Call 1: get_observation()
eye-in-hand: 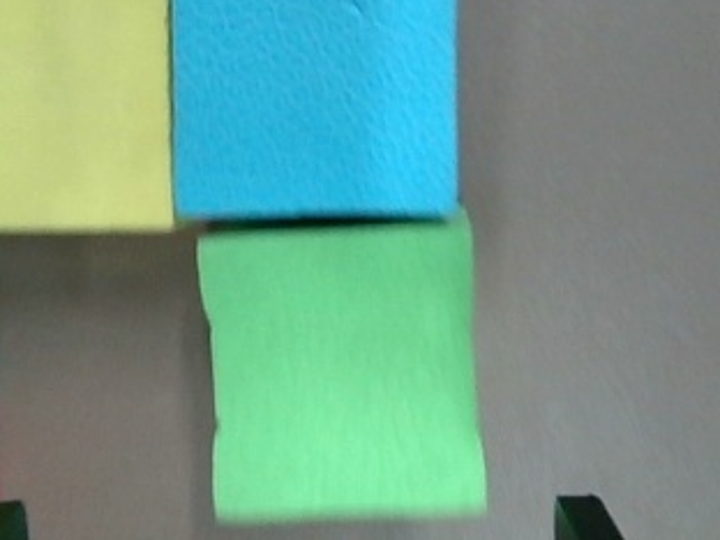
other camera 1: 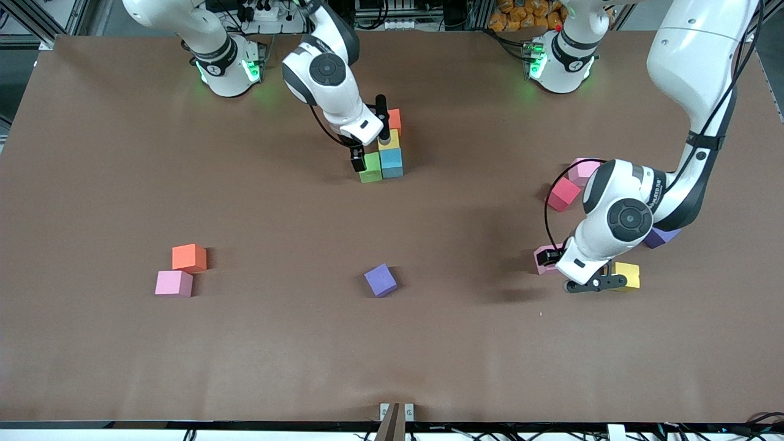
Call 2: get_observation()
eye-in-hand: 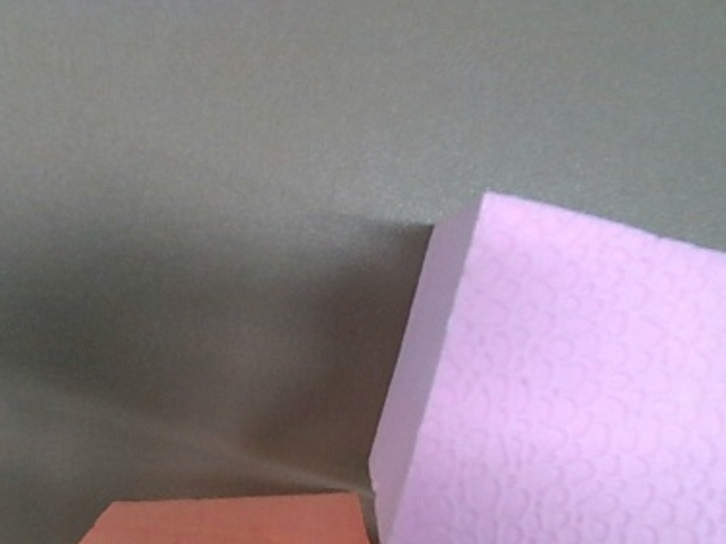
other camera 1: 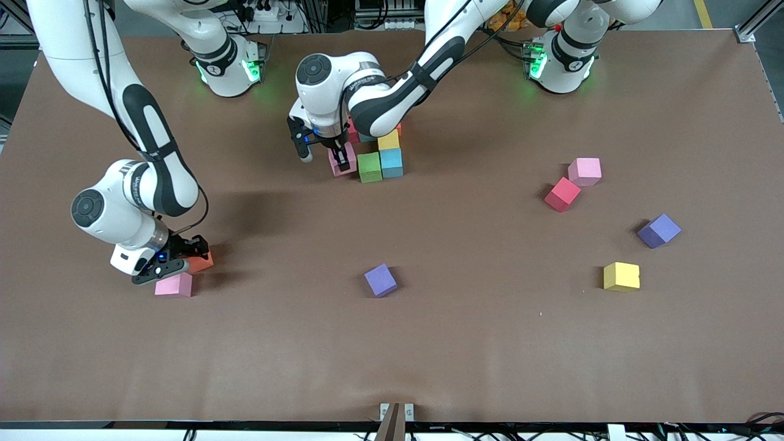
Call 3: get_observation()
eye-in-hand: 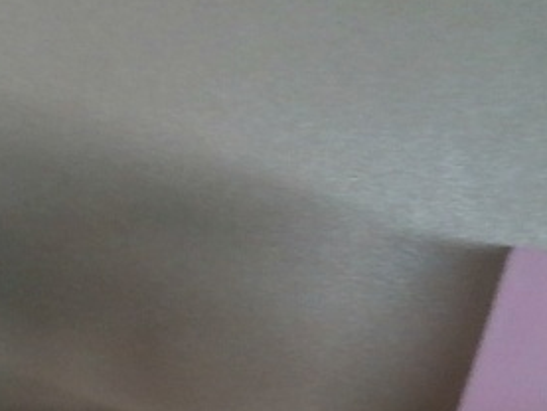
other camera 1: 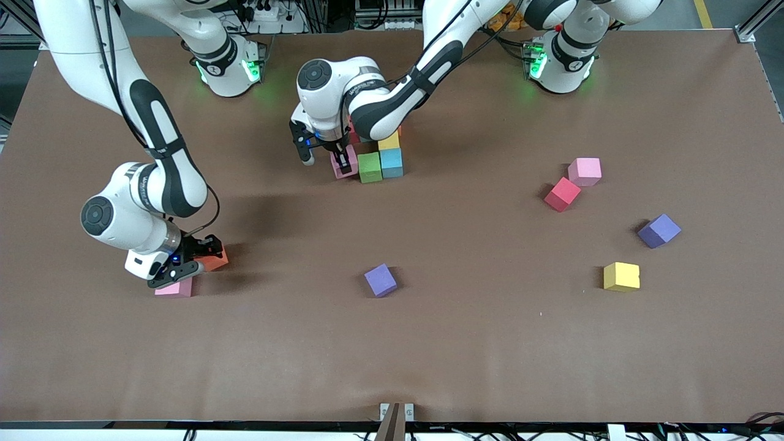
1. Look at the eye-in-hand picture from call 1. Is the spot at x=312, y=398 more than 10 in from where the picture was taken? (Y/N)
N
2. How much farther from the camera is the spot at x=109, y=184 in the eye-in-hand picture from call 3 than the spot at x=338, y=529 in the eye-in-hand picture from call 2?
1.7 in
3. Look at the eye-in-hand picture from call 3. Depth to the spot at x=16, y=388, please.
7.1 in
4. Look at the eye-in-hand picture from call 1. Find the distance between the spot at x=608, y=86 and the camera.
9.4 in
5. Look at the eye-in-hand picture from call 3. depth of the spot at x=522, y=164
7.4 in
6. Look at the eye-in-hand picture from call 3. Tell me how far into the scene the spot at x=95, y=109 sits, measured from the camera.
7.2 in
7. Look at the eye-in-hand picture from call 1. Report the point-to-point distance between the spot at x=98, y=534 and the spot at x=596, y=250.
6.3 in
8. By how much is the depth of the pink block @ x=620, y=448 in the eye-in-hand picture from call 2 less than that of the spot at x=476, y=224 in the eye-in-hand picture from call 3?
2.8 in
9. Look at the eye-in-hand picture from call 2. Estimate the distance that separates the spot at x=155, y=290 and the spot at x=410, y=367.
2.5 in
